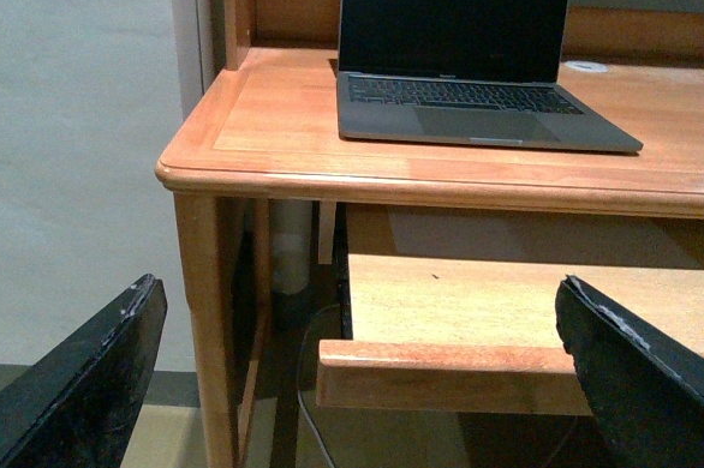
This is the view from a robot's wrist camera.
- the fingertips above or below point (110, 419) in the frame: above
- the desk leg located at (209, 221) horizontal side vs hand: left
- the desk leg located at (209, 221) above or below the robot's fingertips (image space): above
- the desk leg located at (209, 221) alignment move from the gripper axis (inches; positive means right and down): (-4, 7)
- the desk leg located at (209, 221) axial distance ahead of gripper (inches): 11
